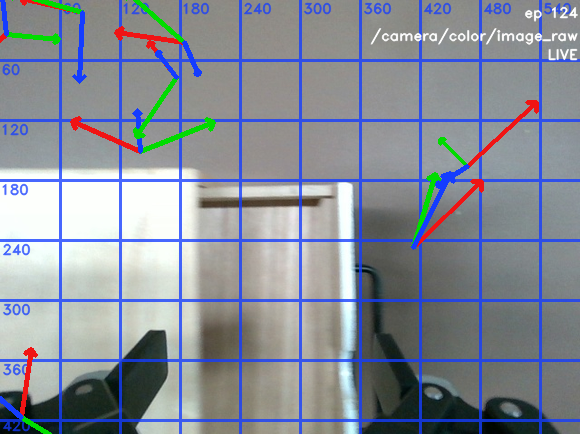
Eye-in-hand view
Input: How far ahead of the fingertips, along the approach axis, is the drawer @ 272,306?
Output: 7.2in
